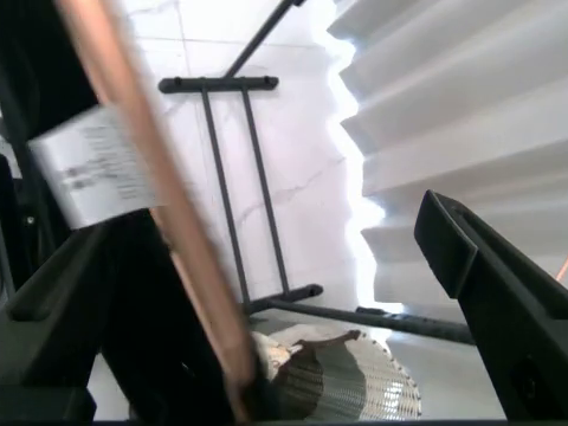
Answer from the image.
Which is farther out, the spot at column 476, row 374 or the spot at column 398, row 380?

spot at column 476, row 374

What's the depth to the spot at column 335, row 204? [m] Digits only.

1.312

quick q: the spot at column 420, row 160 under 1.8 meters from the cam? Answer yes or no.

Yes.

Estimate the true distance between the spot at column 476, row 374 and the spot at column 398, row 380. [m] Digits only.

0.373

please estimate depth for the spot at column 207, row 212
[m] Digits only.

1.126

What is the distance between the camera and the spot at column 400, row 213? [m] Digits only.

1.295

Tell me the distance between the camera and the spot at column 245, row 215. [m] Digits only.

1.174

